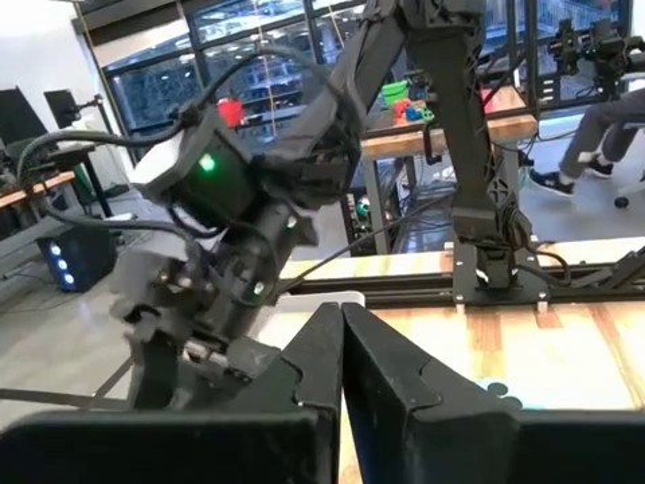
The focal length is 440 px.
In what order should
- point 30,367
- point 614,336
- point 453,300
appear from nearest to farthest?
1. point 614,336
2. point 453,300
3. point 30,367

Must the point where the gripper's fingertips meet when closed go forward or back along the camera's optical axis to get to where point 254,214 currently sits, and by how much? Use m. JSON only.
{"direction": "forward", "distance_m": 0.217}

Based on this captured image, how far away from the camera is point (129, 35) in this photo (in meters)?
4.929

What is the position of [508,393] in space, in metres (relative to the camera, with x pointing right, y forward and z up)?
(0.199, 0.471, -0.162)

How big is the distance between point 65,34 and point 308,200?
224.40 inches

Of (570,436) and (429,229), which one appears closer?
(570,436)

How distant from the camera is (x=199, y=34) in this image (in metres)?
4.759

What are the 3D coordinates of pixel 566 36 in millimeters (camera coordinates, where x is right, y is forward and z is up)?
(1120, 2038, 943)

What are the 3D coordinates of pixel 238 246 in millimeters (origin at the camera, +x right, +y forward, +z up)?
(-61, 313, -3)

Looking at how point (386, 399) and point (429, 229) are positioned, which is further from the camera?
point (429, 229)

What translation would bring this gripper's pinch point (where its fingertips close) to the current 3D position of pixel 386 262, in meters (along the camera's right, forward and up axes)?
(0.115, 0.726, -0.020)

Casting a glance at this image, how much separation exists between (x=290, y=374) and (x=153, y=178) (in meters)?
0.245

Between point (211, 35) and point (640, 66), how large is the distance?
4.359 meters

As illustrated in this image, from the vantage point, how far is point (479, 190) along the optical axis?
564 mm

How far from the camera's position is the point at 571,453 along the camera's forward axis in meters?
0.037

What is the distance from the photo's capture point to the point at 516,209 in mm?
589

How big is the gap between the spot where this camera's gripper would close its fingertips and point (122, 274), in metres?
0.227

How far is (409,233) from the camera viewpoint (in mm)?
2402

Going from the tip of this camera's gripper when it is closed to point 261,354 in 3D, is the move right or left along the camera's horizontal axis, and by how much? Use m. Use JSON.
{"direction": "left", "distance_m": 0.044}

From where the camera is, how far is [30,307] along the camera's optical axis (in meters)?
3.231

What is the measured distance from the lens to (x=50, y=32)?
456.0cm

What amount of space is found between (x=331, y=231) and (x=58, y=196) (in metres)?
2.255

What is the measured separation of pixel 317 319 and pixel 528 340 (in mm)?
537

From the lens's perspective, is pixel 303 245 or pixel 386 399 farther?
pixel 303 245

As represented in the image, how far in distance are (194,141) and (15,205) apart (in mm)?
3483

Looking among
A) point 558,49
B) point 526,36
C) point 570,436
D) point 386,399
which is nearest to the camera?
point 570,436

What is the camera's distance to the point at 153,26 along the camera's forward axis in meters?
4.826
